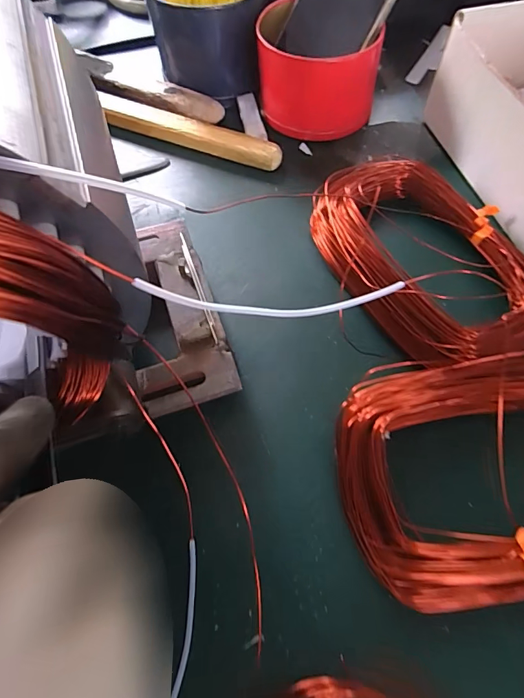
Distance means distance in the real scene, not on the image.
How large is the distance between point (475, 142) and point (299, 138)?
14.8cm

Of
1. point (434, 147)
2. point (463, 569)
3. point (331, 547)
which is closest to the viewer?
point (463, 569)

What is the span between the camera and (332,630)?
0.19 m

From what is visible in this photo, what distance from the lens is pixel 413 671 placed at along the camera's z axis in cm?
17.2

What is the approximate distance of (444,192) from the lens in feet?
0.95

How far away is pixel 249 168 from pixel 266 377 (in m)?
0.20

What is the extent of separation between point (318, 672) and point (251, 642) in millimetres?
34

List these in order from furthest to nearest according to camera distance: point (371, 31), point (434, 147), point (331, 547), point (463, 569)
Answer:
point (434, 147) > point (371, 31) > point (331, 547) > point (463, 569)

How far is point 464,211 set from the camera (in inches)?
11.17

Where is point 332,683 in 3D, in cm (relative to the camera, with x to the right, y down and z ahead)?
(3.4, 15.4, 17.2)

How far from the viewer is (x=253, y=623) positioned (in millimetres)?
192

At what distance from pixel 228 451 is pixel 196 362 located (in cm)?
5.5

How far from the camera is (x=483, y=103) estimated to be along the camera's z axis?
0.29m

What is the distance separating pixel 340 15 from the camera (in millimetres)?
315

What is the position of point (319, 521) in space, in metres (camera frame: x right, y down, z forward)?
(0.035, 0.097, 0.212)

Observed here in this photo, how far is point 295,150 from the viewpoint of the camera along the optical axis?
1.151ft

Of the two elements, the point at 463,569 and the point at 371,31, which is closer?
the point at 463,569

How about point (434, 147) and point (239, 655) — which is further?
point (434, 147)

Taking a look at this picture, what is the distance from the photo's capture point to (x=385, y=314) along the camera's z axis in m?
0.25

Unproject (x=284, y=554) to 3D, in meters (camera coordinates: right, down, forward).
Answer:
(0.015, 0.111, 0.204)

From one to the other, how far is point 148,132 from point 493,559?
1.310 feet

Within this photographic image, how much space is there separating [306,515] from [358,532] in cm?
3.2

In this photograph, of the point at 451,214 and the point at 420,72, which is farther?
the point at 420,72
